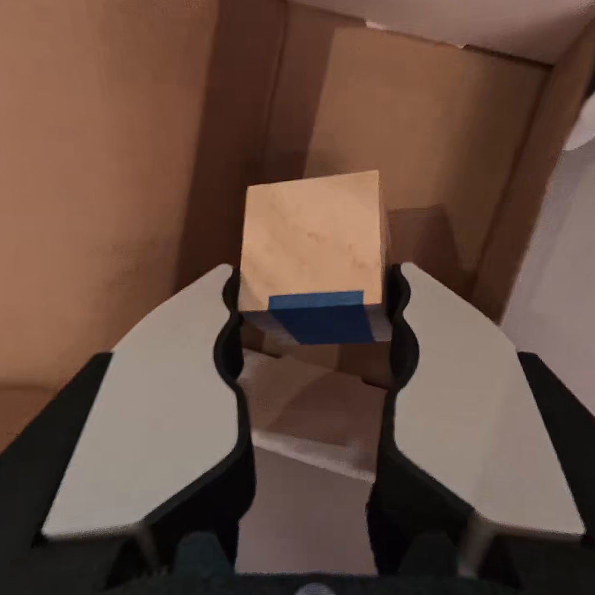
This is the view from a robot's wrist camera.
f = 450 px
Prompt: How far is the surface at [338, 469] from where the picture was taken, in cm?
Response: 15.2 centimeters

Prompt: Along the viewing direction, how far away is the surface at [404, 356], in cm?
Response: 9.9 centimeters

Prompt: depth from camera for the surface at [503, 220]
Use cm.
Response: 15.5 centimeters

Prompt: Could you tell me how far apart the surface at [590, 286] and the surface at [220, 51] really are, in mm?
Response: 156 millimeters

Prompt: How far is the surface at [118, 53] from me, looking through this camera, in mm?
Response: 125 millimeters

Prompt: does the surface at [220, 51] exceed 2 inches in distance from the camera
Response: yes

